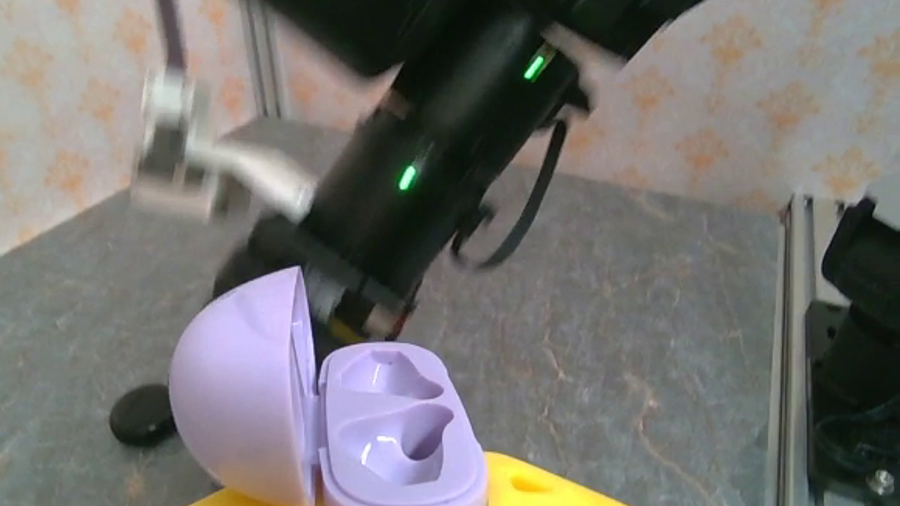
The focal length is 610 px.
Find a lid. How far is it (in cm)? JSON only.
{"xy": [242, 395], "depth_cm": 6.6}
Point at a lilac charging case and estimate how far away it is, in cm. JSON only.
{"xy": [374, 426], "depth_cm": 7.5}
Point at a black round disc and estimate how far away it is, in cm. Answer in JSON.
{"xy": [143, 413], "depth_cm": 41.8}
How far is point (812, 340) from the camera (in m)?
0.478
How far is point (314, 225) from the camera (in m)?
0.232
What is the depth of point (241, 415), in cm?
6.5
